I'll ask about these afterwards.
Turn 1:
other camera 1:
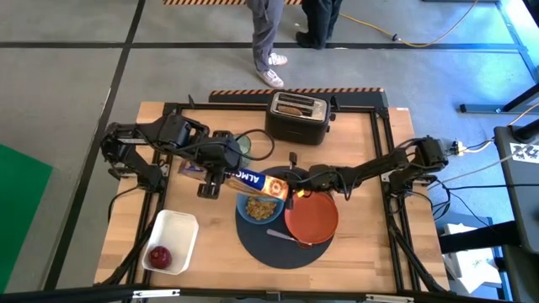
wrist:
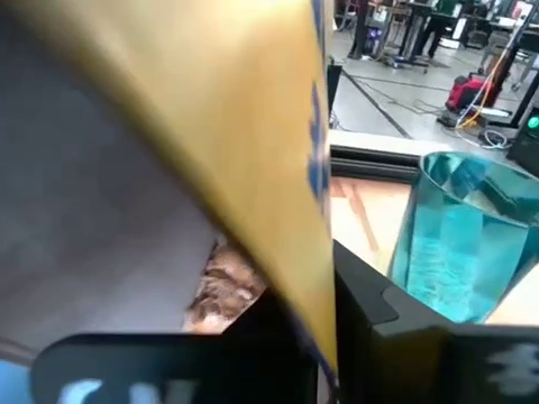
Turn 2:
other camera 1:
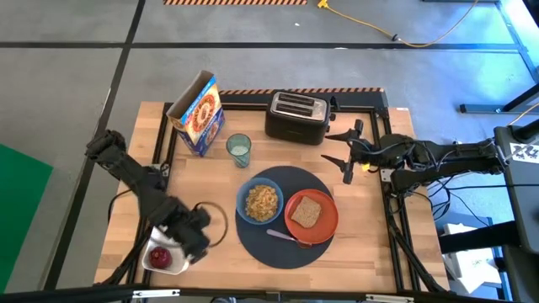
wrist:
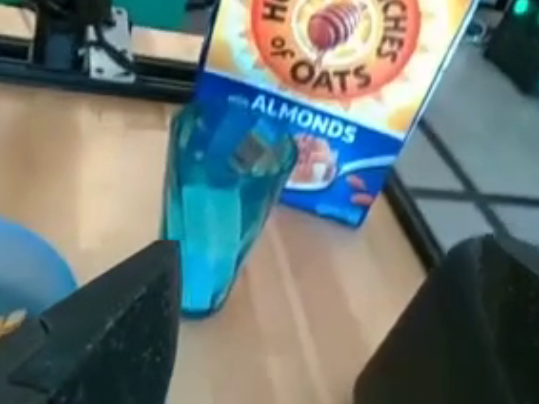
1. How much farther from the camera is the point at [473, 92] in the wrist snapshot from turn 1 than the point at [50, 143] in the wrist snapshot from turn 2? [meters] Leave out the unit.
3.09
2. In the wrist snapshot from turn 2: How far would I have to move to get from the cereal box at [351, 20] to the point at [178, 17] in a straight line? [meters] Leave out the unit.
1.51
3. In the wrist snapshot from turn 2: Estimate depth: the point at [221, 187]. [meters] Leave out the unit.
0.40
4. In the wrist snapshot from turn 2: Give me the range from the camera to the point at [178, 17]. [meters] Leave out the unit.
1.91
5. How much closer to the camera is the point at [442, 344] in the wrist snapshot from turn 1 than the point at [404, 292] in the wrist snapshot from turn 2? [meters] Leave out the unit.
0.55
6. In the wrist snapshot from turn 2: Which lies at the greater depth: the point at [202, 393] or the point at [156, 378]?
point at [202, 393]
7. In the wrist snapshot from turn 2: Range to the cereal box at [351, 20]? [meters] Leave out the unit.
0.51
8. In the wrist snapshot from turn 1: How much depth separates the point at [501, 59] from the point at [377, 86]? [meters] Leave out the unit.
0.91
